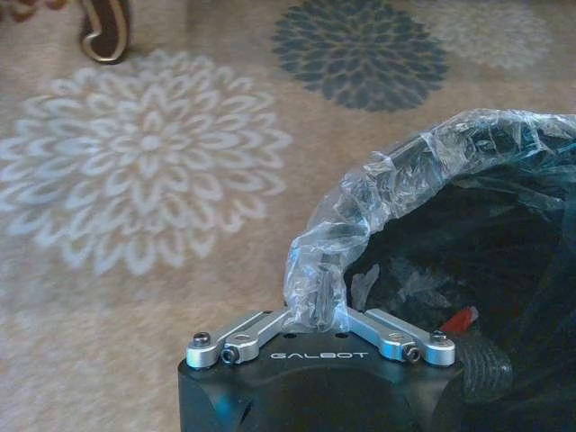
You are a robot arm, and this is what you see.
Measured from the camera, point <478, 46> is 79.9 cm away.
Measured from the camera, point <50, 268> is 46.5 cm away.
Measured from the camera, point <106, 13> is 57.6 cm away.
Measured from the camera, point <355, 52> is 74.1 cm away.
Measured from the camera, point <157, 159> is 56.4 cm away.
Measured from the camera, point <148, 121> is 59.7 cm away.
